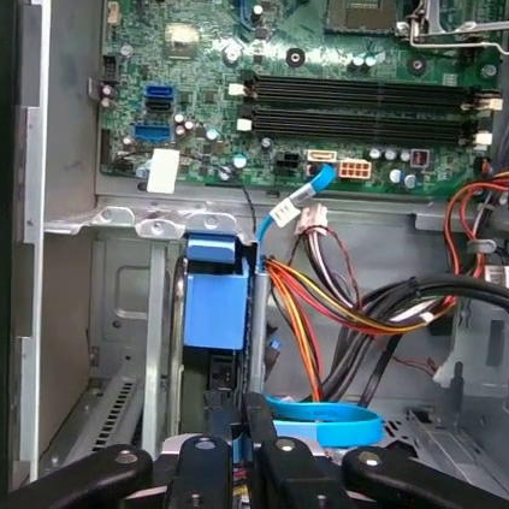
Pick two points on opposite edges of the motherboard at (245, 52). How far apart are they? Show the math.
Real size ~ 24.3 cm
Opposite edges: (102, 46), (499, 65)
Size in the image = sqrt((499 - 102)**2 + (65 - 46)**2) = 397 px
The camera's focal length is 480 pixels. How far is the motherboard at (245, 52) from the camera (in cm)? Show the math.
Depth = focal length * real size / size in the image = 480 * 24.3 / 397 = 29.4 cm
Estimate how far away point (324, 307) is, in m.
0.242
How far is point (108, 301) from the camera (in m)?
0.326
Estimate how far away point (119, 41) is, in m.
0.296
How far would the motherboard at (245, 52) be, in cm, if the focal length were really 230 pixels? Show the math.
Depth = focal length * real size / size in the image = 230 * 24.3 / 397 = 14.1 cm
